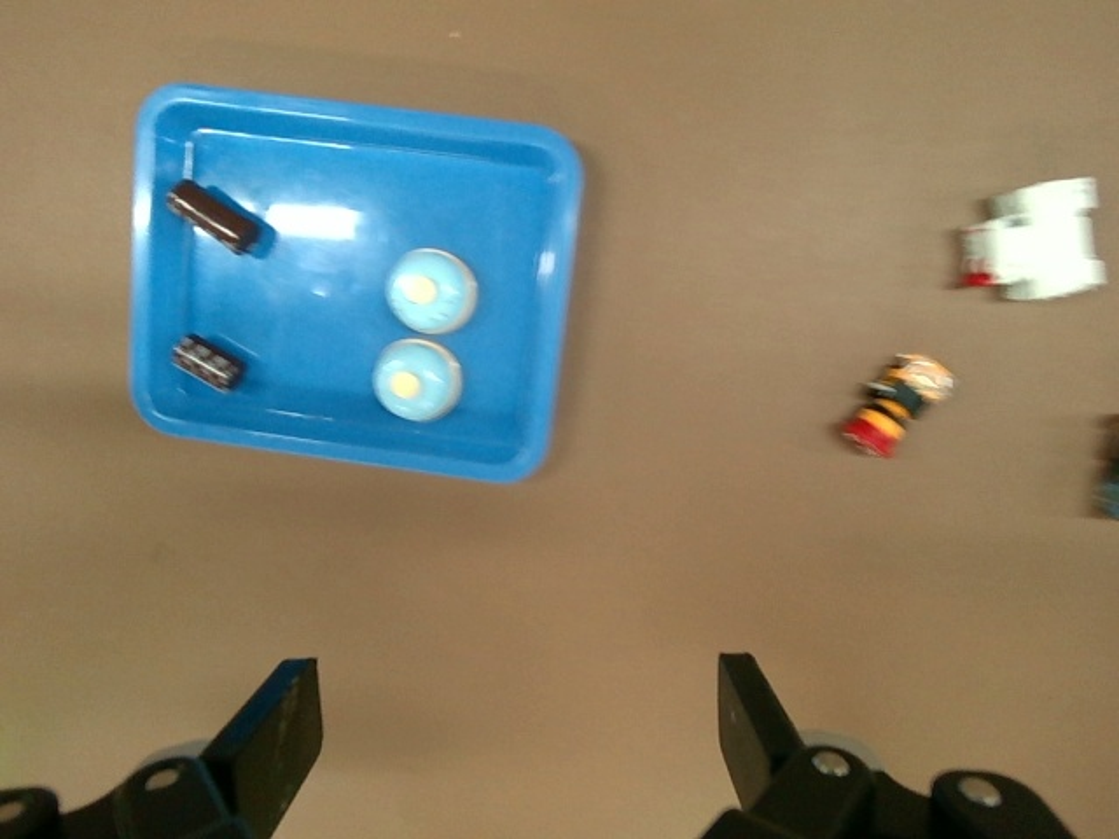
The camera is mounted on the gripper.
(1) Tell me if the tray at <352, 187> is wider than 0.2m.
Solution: Yes.
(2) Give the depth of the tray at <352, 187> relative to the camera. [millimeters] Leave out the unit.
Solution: 521
